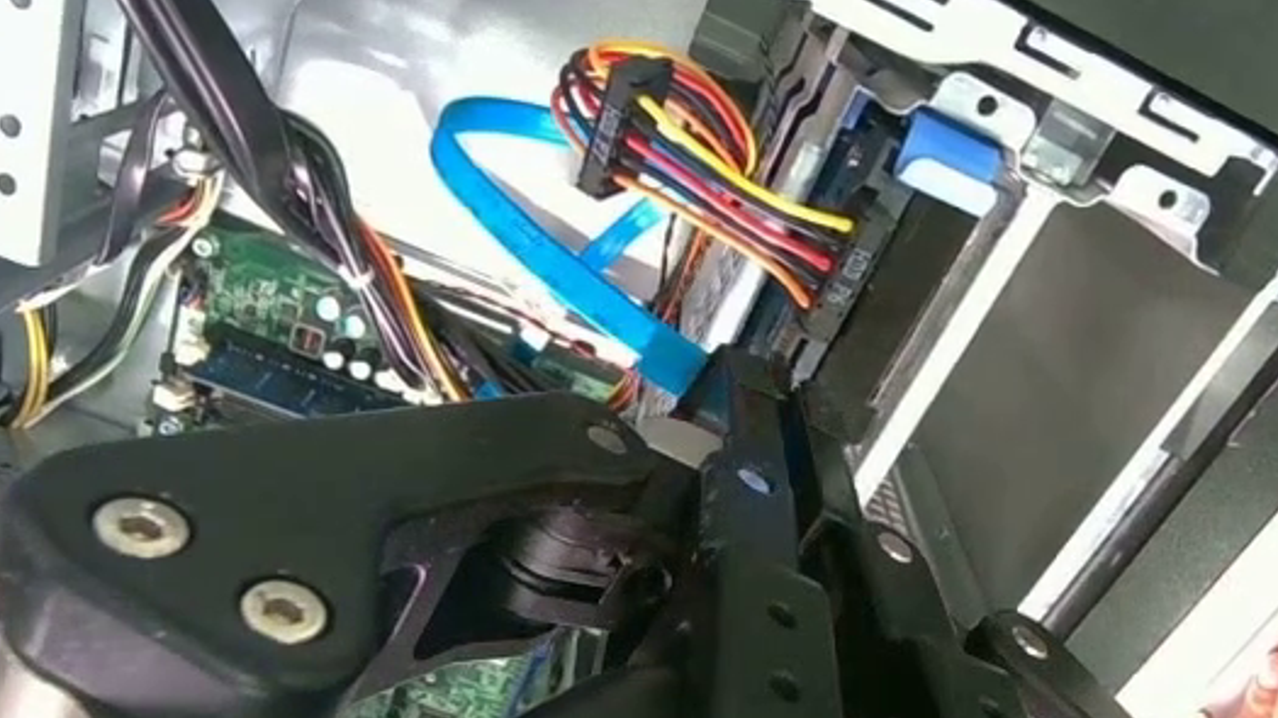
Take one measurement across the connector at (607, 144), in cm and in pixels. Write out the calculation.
True size ≈ 2.6 cm
Edges: (584, 192), (651, 59)
Apparent size = √((651 − 584)² + (192 − 59)²) = 149 px
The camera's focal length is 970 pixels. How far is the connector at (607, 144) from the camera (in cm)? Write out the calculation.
Distance from the camera = focal length × true size ÷ apparent size = 970 × 2.6 ÷ 149 = 16.9 cm
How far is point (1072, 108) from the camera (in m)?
0.158
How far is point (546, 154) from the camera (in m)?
0.314
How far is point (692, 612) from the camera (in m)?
0.092
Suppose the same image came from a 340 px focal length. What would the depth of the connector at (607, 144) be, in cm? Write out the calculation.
Distance from the camera = focal length × true size ÷ apparent size = 340 × 2.6 ÷ 149 = 5.9 cm
